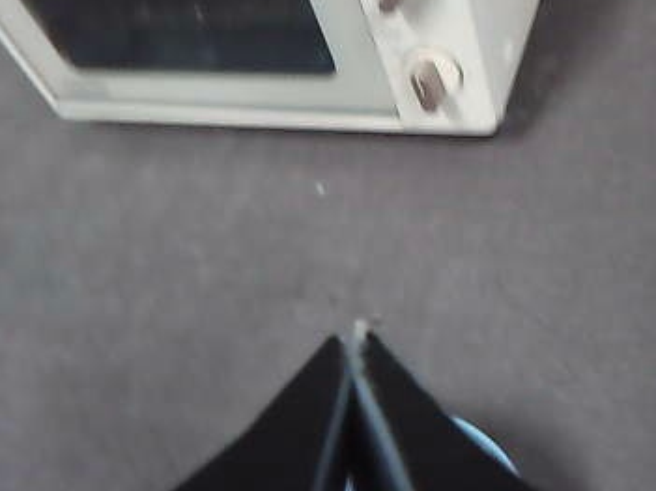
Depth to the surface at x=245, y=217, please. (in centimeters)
57.8 centimeters.
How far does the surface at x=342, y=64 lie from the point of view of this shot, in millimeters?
523 millimeters.
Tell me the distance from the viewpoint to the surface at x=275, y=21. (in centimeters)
51.6 centimeters.
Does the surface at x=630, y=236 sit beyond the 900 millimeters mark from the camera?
No.
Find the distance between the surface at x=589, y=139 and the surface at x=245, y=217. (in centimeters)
23.4 centimeters.
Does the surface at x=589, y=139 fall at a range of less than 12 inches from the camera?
No.
